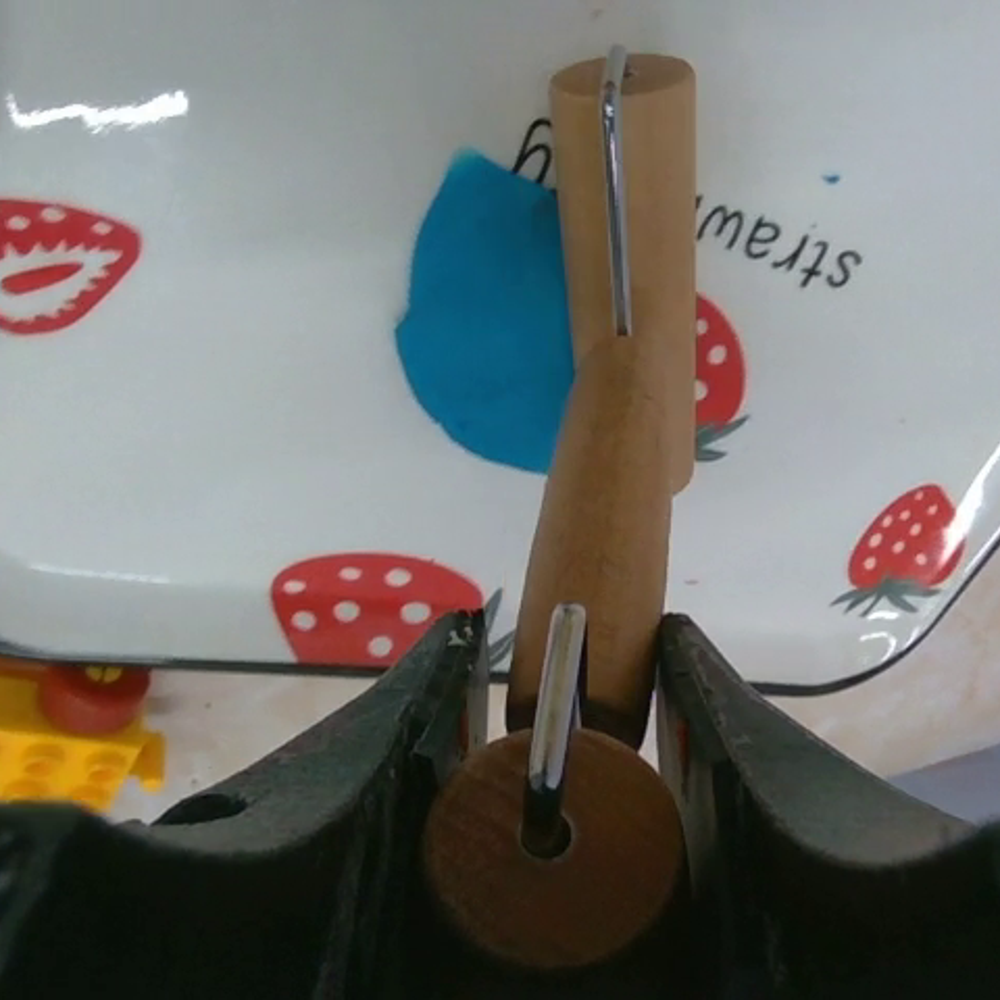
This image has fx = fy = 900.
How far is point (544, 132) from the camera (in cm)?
20.8
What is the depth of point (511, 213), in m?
0.217
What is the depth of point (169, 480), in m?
0.233
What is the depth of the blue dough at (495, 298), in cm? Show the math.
Physical size ~ 7.5 cm
Endpoints: (463, 446), (523, 177)
Size in the image = sqrt((523 - 463)**2 + (446 - 177)**2) = 276 px
Depth = focal length * physical size / size in the image = 900 * 7.5 / 276 = 24.5 cm
